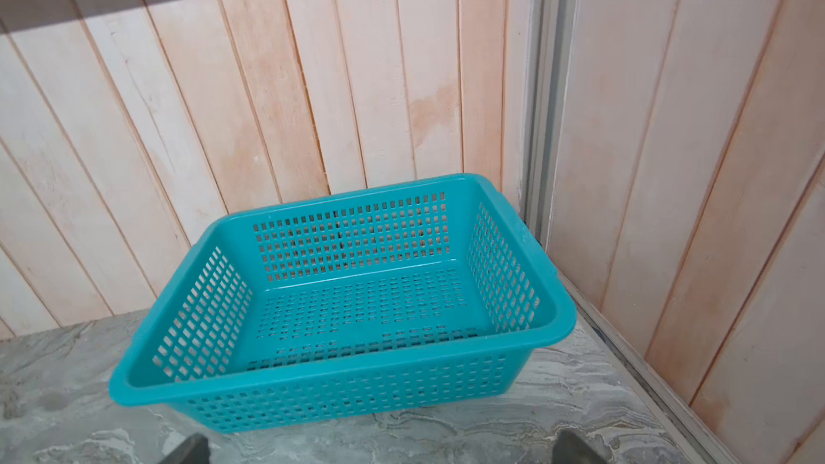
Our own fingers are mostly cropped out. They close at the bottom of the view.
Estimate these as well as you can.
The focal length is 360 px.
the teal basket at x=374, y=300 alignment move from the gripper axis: Left by 0.5cm, down by 16.5cm
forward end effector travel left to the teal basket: 30.7cm
